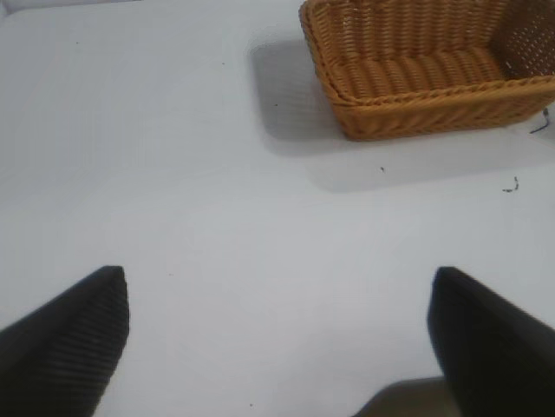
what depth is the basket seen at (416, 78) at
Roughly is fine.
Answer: 50cm
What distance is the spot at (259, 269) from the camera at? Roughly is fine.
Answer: 37cm
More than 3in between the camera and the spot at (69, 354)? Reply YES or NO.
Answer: YES
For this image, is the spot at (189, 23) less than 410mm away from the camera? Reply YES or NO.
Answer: NO
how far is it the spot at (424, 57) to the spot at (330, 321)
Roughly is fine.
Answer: 34cm
